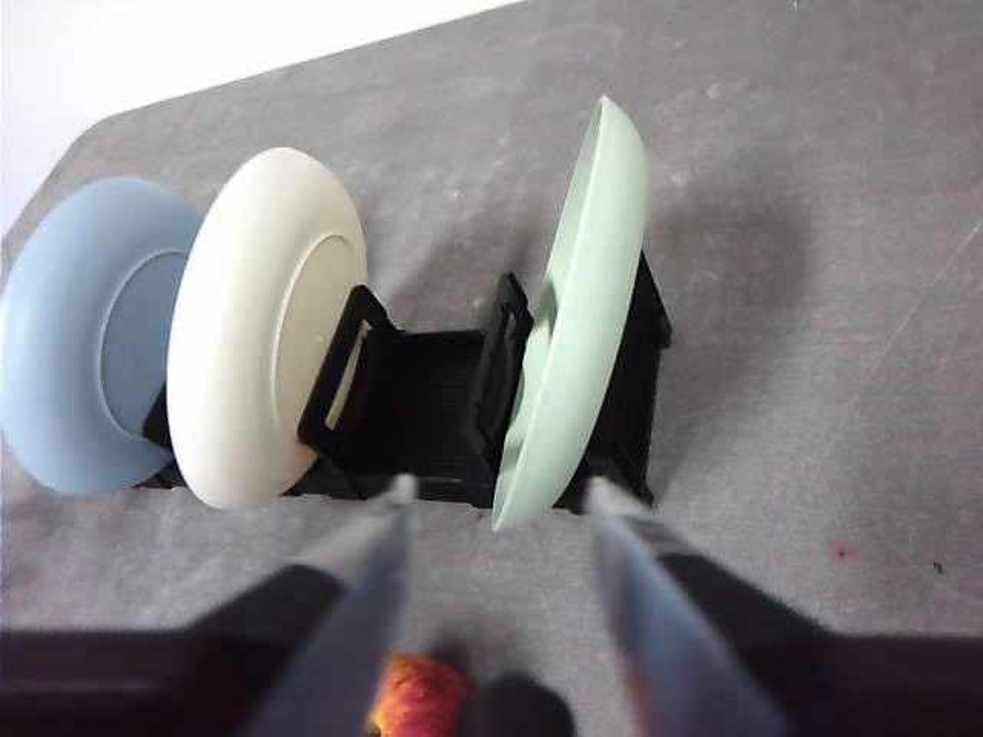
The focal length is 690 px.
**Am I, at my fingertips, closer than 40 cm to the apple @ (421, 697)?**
Yes

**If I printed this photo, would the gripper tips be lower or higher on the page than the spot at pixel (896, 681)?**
Higher

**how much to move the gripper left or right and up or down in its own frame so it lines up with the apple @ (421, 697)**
Left: 3.3 cm; down: 15.8 cm

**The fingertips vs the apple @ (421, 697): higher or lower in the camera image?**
Higher

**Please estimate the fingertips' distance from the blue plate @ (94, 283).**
About 32.0 cm

